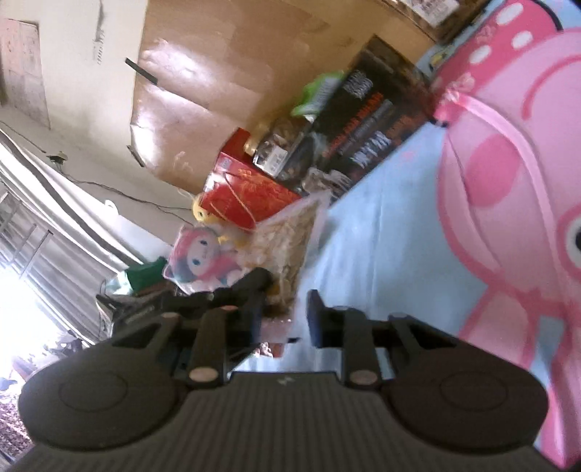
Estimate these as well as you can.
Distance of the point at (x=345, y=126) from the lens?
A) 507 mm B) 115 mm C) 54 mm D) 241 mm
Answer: D) 241 mm
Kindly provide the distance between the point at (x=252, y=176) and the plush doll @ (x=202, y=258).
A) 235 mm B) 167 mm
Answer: A) 235 mm
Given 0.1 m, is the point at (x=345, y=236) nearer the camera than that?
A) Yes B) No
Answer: B) No
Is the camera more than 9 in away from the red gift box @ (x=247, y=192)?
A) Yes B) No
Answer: A) Yes
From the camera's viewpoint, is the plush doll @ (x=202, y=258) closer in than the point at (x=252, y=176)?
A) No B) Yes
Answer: A) No
